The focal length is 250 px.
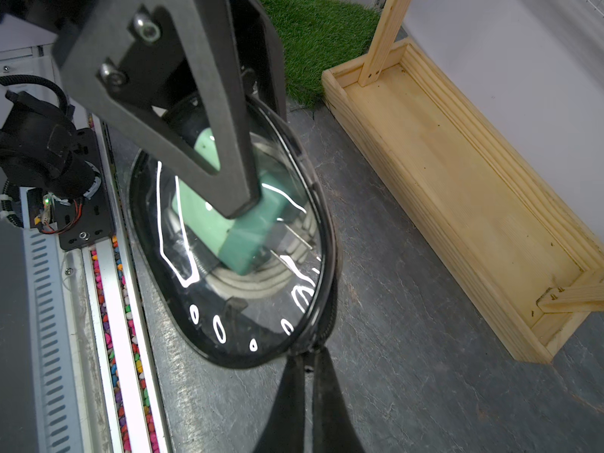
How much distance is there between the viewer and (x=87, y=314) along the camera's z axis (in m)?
0.36

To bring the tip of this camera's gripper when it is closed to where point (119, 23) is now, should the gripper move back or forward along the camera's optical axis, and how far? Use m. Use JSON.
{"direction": "back", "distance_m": 0.024}

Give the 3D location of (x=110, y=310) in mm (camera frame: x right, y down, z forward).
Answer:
(-273, 111, 367)

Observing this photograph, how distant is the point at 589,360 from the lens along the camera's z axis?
418 mm

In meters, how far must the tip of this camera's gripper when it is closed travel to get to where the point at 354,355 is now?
0.32

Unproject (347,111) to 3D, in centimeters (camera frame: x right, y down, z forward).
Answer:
(8.7, -20.2, 47.2)

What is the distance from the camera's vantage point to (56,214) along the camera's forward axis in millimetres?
386

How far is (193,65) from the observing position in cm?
7.4

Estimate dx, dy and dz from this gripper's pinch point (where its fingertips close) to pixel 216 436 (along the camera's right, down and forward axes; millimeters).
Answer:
(-111, 204, 238)

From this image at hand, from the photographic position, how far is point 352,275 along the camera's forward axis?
41.9cm

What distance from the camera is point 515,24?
460 mm

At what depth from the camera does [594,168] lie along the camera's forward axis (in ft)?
1.42

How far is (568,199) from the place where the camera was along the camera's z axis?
47.9 centimetres

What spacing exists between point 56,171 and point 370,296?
1.518 ft

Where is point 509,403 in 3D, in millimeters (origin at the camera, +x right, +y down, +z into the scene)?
(310, 247, 384)

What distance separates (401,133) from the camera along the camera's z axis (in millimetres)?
515

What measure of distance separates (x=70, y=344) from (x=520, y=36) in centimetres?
87.1

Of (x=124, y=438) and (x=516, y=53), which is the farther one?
(x=516, y=53)

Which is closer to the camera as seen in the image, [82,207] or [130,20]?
[130,20]

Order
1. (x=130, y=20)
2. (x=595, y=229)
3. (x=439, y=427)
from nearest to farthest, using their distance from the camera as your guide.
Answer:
(x=130, y=20) < (x=439, y=427) < (x=595, y=229)

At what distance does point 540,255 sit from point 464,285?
6.84 inches

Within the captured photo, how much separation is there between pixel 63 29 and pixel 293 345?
0.393 ft

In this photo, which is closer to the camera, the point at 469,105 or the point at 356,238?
the point at 356,238

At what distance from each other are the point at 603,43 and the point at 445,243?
0.37 metres

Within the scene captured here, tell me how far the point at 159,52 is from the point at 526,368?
575 mm

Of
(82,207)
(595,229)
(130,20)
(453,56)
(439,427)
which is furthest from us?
(453,56)

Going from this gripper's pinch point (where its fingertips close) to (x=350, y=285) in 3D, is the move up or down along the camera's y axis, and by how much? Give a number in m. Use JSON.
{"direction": "down", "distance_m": 0.041}
